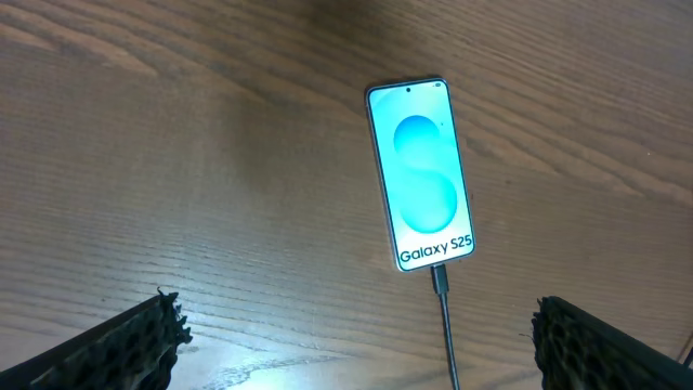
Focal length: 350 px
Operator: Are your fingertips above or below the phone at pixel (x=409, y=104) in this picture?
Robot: below
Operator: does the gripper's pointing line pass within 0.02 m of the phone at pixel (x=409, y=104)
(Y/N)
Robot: N
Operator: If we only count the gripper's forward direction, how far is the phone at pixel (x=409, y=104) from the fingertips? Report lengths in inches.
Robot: 8.1 in
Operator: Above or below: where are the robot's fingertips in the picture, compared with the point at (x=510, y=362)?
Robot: above
